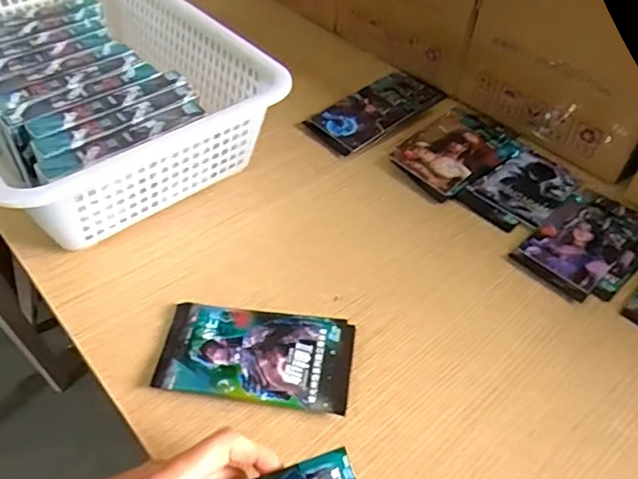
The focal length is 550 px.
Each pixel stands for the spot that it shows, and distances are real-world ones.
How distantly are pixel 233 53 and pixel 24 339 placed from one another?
33.87 inches

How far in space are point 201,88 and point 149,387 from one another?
1.082 feet

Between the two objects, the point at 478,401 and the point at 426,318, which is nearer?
the point at 478,401

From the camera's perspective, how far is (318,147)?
0.592 meters

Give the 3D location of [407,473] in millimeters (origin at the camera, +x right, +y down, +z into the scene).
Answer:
(59, 155, 367)

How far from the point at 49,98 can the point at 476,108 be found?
44.6 centimetres

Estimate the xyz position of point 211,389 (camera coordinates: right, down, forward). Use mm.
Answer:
(-76, 106, 396)

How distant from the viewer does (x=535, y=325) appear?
1.481ft

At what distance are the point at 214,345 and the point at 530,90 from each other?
0.417 m

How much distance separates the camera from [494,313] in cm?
45.6

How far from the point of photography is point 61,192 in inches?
15.45

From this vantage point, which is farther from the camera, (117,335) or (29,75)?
(29,75)

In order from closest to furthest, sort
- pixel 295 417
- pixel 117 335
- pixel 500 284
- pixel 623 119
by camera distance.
pixel 295 417 → pixel 117 335 → pixel 500 284 → pixel 623 119

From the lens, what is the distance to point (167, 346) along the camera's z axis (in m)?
0.420

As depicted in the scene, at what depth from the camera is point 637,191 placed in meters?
0.540

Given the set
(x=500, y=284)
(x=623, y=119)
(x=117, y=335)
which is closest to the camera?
(x=117, y=335)

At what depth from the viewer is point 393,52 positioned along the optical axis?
27.06 inches

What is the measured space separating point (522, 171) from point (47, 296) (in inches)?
18.23

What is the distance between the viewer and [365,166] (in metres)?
0.567

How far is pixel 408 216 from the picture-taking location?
530 millimetres

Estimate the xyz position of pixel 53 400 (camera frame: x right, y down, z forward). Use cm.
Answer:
(-56.4, 34.3, 119.0)

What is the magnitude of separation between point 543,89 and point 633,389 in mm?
309

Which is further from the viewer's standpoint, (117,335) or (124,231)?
(124,231)
